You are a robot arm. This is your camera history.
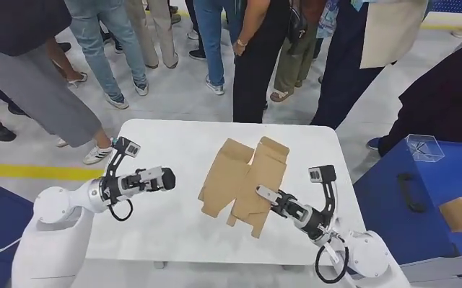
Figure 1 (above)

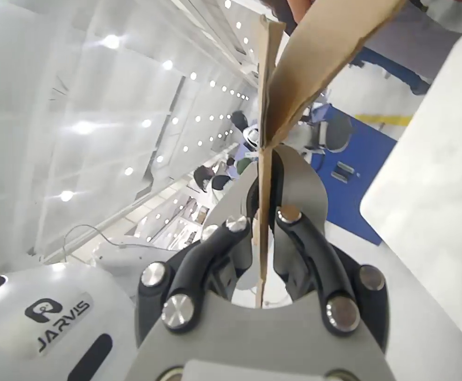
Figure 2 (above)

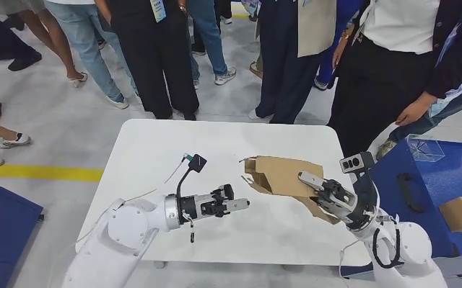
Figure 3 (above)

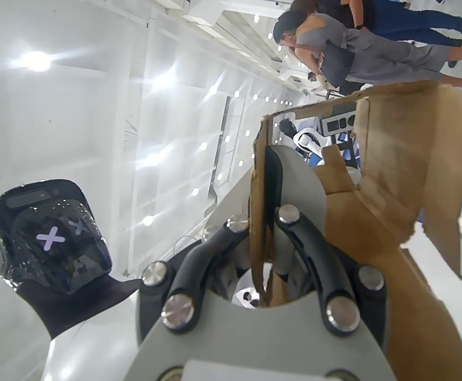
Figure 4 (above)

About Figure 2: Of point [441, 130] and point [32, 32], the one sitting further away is point [32, 32].
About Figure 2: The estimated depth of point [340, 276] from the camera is 7 centimetres.
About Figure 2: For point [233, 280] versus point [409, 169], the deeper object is point [409, 169].
